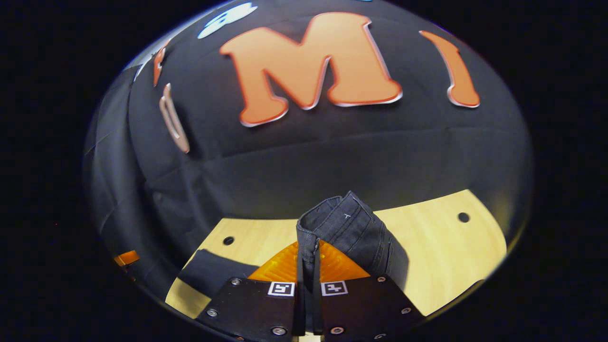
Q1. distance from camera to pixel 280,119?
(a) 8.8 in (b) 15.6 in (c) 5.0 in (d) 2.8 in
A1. (b) 15.6 in

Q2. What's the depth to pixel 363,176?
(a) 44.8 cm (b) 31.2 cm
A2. (a) 44.8 cm

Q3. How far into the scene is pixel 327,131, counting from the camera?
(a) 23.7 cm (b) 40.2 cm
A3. (b) 40.2 cm

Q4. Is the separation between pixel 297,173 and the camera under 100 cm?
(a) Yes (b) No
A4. (a) Yes

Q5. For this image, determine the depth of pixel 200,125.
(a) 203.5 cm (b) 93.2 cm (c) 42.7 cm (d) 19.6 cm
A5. (c) 42.7 cm

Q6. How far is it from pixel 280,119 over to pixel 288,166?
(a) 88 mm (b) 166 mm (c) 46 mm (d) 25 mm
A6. (b) 166 mm

